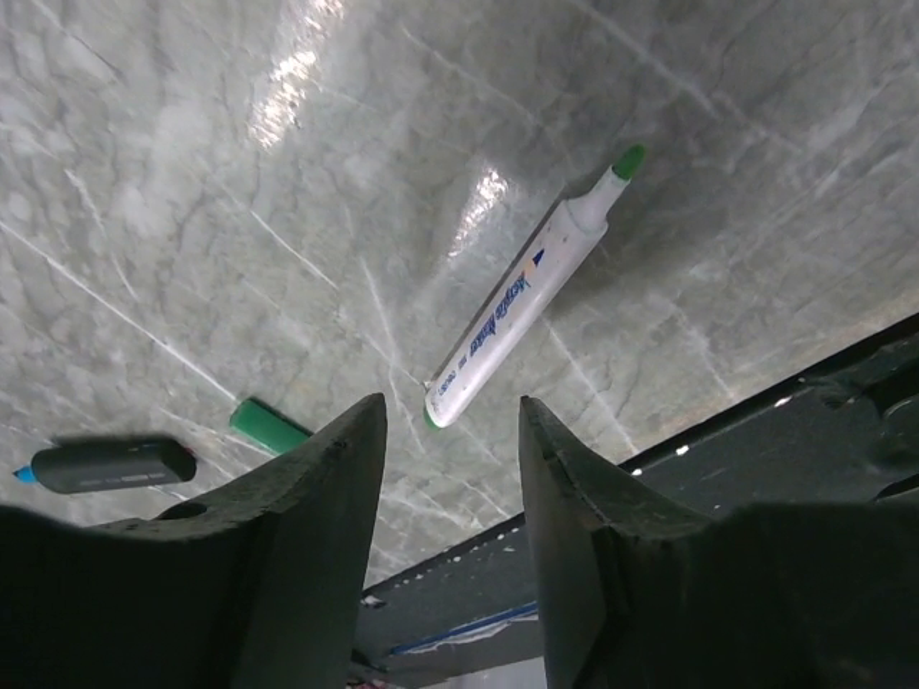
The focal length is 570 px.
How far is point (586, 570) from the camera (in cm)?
6.3
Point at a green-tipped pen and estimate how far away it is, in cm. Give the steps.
Position in the image: (524, 307)
Endpoints: (510, 266), (553, 297)
Span in pixels = sqrt((553 - 510)^2 + (297 - 266)^2) = 53 px
Real span ≈ 1.5 cm
Depth = focal length * real span / span in pixels = 570 * 1.5 / 53 = 16.1 cm
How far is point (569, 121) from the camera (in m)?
0.119
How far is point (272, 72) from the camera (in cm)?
12.1
